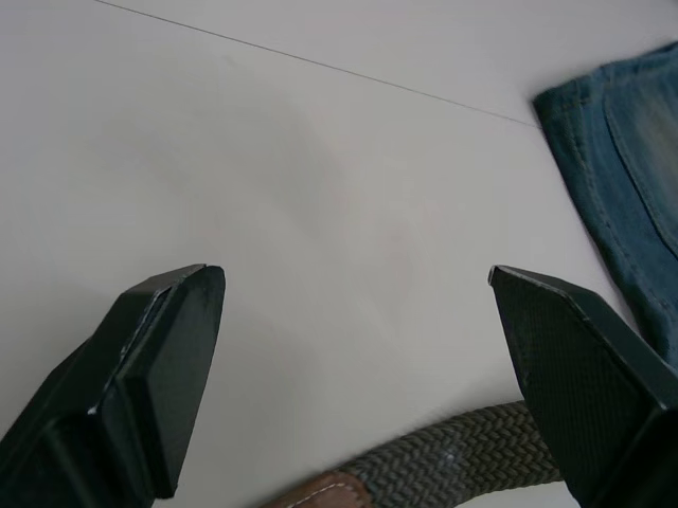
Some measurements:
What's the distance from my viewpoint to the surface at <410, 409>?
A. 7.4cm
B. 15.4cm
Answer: B
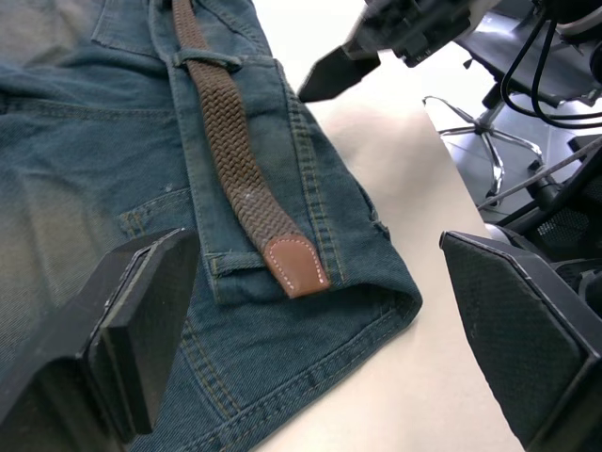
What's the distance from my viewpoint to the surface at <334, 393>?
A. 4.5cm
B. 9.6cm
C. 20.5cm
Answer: C
